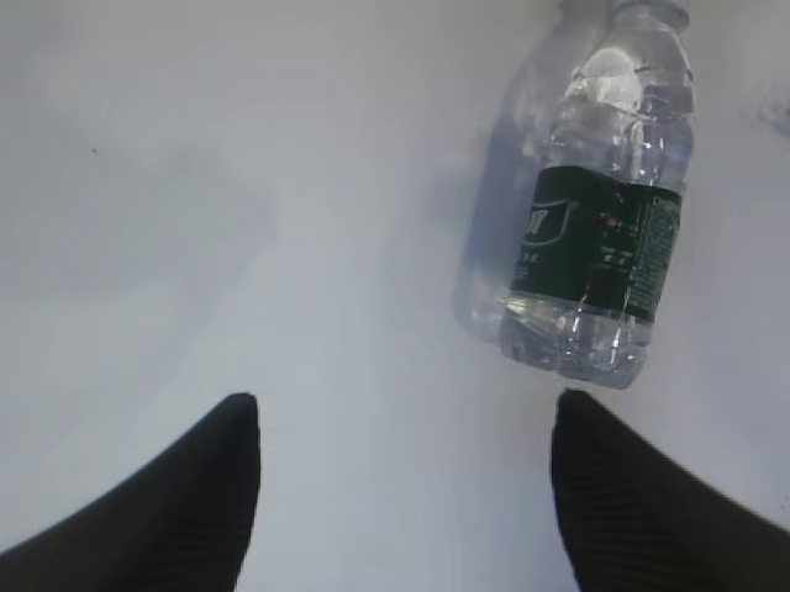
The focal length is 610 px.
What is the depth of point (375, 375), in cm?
28.8
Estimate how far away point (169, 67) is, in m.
0.291
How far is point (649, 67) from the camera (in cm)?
24.6
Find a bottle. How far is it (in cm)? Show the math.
Position in the image: (605, 215)
Edge pixels: (541, 167), (681, 202)
Apparent size = √((681 − 541)² + (202 − 167)²) = 144 px
True size ≈ 5.7 cm
Depth = focal length × true size / apparent size = 610 × 5.7 / 144 = 24.1 cm
